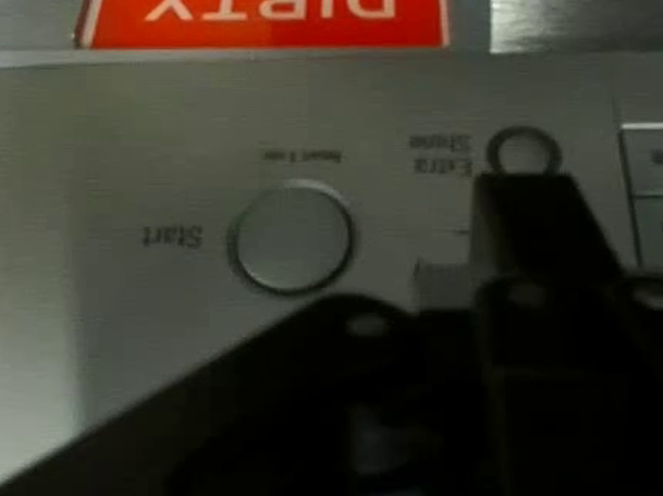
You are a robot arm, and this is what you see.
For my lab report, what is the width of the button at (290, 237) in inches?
0.8
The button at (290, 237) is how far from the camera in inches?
7.8
